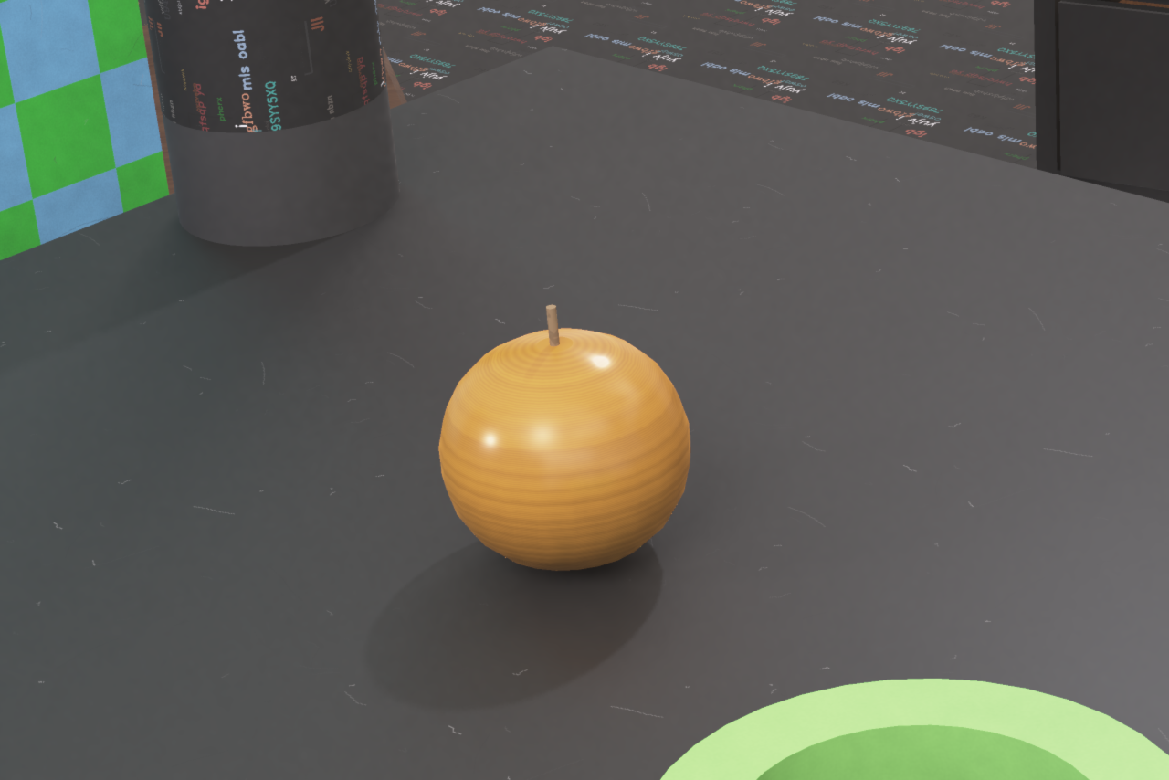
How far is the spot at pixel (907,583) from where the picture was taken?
Approx. 27.0 in.
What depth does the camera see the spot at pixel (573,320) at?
Approx. 33.3 in.
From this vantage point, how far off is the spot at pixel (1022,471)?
Approx. 28.9 in.
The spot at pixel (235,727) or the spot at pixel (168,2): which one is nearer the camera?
The spot at pixel (235,727).
